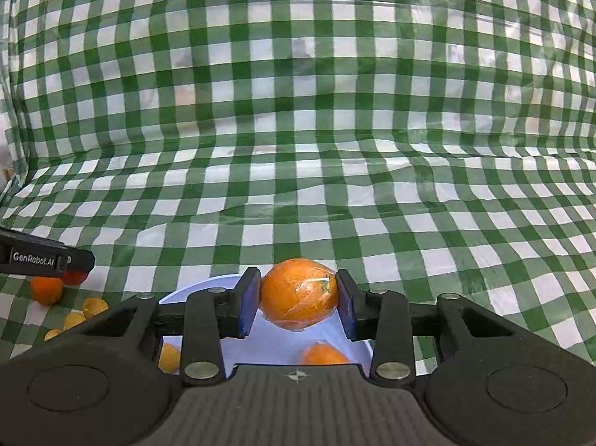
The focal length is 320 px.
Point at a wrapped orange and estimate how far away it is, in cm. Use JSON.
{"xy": [299, 295], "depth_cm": 12.0}
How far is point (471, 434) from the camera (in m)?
0.036
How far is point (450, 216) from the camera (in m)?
0.360
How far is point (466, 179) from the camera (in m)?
0.415
